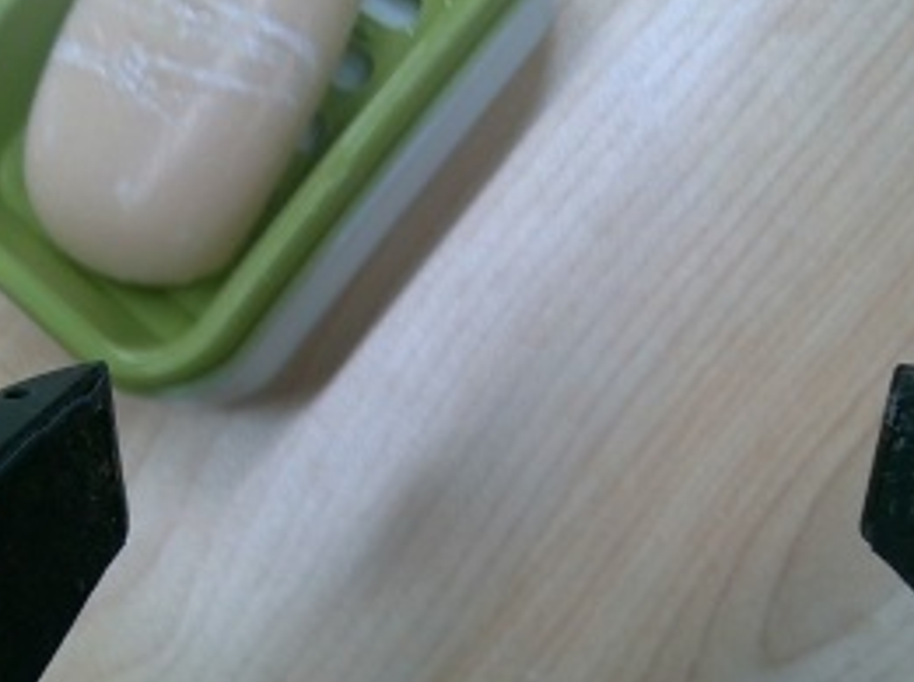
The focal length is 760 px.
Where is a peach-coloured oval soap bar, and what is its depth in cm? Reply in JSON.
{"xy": [197, 47], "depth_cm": 14.6}
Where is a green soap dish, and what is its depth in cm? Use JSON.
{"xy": [197, 337], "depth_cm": 13.8}
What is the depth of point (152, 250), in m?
0.150
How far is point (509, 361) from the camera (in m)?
0.163
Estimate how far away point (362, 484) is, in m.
0.164
